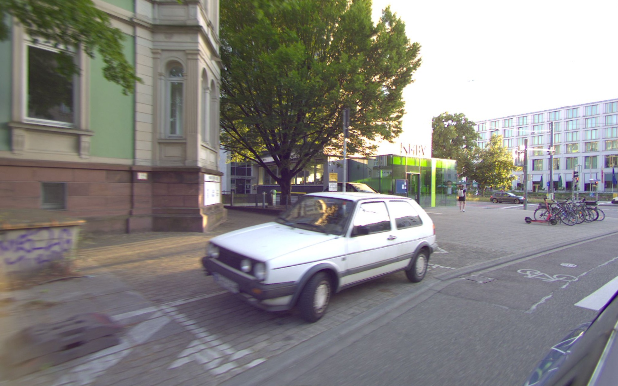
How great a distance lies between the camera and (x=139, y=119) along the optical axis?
29.2ft

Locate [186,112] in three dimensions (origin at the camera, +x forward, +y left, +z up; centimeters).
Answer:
(925, 342, 215)

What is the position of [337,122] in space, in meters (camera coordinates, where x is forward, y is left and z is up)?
(12.75, -1.29, 2.57)

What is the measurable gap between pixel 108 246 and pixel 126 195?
7.39ft

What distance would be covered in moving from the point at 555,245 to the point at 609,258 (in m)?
1.53

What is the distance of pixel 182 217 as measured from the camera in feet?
29.5

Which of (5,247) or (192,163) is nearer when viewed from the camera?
(5,247)

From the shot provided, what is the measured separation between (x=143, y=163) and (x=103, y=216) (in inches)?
67.3

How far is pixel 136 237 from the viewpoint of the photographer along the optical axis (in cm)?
789

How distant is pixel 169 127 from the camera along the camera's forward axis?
11.4m

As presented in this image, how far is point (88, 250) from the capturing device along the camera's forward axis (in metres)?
6.39

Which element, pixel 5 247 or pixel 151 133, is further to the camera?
pixel 151 133

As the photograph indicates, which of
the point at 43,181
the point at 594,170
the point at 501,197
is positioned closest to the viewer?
the point at 43,181

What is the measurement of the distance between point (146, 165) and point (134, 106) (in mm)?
1606

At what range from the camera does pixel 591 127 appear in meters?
79.3

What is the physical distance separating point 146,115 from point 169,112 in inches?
95.3

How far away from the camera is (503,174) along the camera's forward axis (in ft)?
179

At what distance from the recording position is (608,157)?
76629mm

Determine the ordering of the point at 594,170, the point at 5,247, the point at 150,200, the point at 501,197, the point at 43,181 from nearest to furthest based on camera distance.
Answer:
the point at 5,247
the point at 43,181
the point at 150,200
the point at 501,197
the point at 594,170

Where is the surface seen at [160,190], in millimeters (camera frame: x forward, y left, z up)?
(9118, 4119, -40)

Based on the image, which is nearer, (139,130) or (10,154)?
(10,154)

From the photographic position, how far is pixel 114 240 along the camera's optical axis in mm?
7492

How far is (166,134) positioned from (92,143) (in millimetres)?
1929
